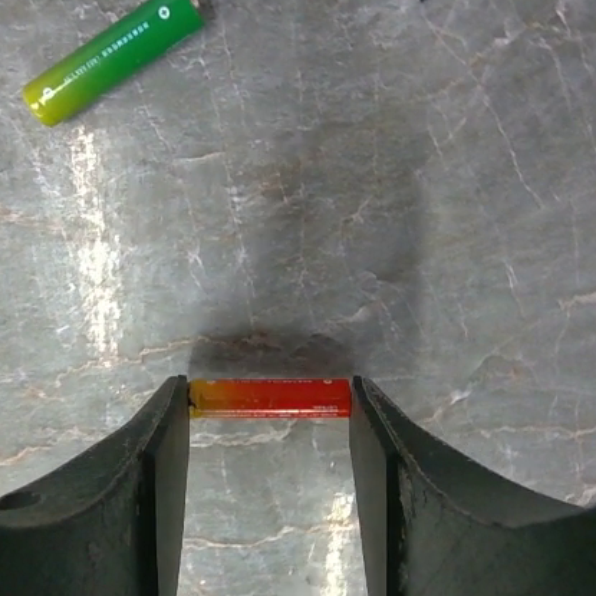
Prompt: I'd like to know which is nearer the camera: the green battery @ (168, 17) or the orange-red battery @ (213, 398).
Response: The green battery sits closer.

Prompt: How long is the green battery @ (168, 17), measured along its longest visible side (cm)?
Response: Maybe 4.3cm.

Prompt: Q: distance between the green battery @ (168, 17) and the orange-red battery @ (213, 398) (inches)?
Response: ~3.4in

